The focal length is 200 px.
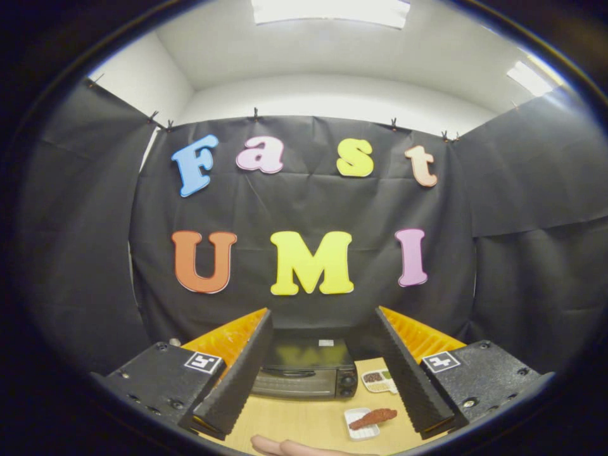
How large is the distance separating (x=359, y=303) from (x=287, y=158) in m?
0.80

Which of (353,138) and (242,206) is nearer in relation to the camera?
(242,206)

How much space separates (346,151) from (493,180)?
2.624 feet

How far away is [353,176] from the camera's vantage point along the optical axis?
899 millimetres

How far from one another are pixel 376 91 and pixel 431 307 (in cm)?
160.5

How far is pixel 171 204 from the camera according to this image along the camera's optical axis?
81.6 cm

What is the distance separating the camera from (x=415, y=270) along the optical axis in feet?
2.61

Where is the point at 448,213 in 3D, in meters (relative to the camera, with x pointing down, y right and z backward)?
(-0.091, 0.725, -0.845)

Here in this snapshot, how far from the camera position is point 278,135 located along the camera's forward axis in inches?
36.62

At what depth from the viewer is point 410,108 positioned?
1034 millimetres

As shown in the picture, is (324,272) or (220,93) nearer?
(324,272)

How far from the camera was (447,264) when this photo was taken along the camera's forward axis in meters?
0.79

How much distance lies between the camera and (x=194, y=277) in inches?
29.77

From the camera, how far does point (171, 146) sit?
0.87m

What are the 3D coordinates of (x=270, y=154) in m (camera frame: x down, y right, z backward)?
(-0.397, -0.163, -0.897)

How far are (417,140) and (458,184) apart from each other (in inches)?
14.96

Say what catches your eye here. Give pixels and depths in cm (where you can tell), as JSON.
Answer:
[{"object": "wooden table", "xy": [294, 422]}, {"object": "dark toaster oven", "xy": [305, 370], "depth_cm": 40.1}, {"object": "small white tray", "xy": [361, 426]}]

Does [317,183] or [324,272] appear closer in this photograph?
[324,272]
